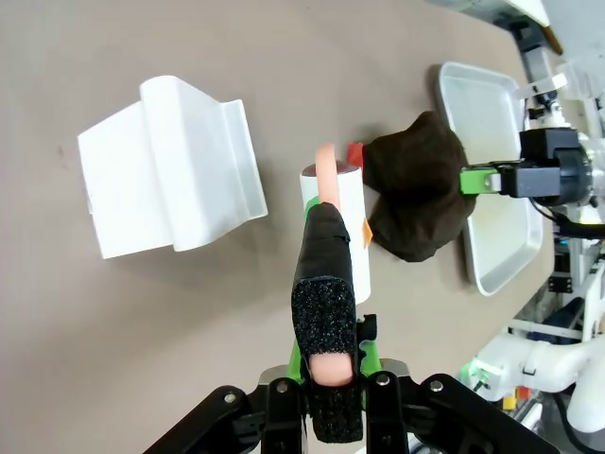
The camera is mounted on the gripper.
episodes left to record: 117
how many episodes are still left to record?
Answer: 117 episodes
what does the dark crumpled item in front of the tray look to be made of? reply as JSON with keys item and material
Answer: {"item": "dark crumpled item", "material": "fabric"}
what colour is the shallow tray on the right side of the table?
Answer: white
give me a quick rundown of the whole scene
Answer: A gripper reaches in from the bottom over a beige tabletop, with a white cylinder just beyond its tip. A white angled piece sits on the left, and a dark brown cloth and a shallow tray are on the right. More robot hardware is visible along the right edge.
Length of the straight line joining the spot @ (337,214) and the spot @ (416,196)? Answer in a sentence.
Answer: My estimate is 20.5cm.
